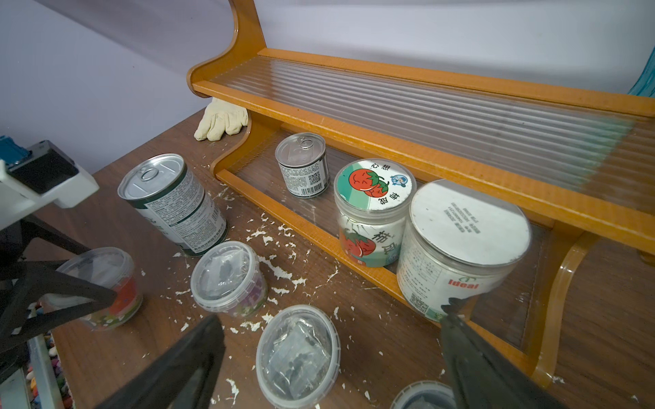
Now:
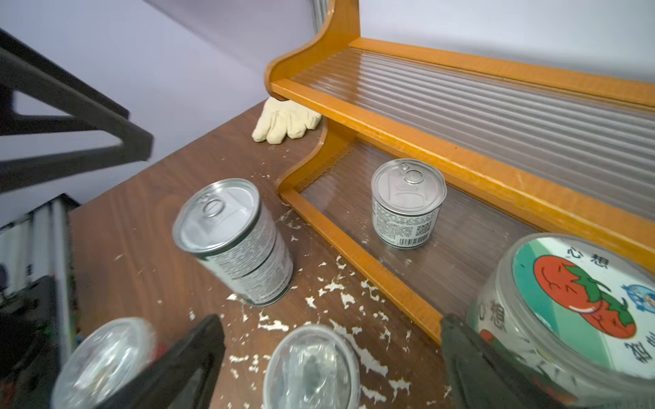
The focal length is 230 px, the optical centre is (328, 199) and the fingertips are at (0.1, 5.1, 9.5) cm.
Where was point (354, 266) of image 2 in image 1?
[273, 216]
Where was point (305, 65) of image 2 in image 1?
[220, 70]
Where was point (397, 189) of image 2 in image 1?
[294, 152]
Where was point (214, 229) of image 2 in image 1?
[150, 186]
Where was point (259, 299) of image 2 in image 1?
[197, 248]
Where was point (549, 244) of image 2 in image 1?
[363, 163]
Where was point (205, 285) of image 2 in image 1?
[154, 251]
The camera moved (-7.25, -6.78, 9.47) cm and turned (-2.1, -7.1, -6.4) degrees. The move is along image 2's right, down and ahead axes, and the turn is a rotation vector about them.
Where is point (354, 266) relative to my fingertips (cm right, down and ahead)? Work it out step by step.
In image 1: (273, 216)
Lens distortion: small
Corrected for the turn = (273, 216) rotated by (2.1, 7.1, 6.4) degrees = (301, 203)
Parallax in y = 203 − 266 = -63 px
Pixels from centre = 203 − 199 = 4 px
Depth = (focal length × move down − pixels from centre × move ahead) / parallax = (230 × (-6.78) − 4 × 9.47) / (-63) = (-1559.4 − 37.88) / (-63) = -1597.28 / (-63) = 25.4 cm
Right of the camera ≈ 2.9 cm
Down from the camera ≈ 6.9 cm
Offset = (right, down, depth) − fingertips = (2.9, 6.9, 25.4) − (0.1, 5.1, 9.5) = (2.8, 1.8, 15.9) cm
Between the fingers? no
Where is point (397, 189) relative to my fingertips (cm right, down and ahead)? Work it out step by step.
In image 1: (294, 152)
Lens distortion: small
Corrected for the turn = (294, 152) rotated by (2.1, 7.1, 6.4) degrees = (328, 142)
Parallax in x = 328 − 397 = -69 px
Pixels from centre = 328 − 328 = 0 px
Depth = (focal length × move right − pixels from centre × move ahead) / parallax = (230 × (-7.25) − 0 × 9.47) / (-69) = (-1667.5 − 0) / (-69) = -1667.5 / (-69) = 24.2 cm
Right of the camera = (x − centre x) × depth / focal length = (397 − 328) × 24.2 / 230 = 7.3 cm
Down from the camera = (y − centre y) × depth / focal length = (189 − 199) × 24.2 / 230 = -1.1 cm
Offset = (right, down, depth) − fingertips = (7.3, -1.1, 24.2) − (0.1, 5.1, 9.5) = (7.2, -6.2, 14.7) cm
Between the fingers? no
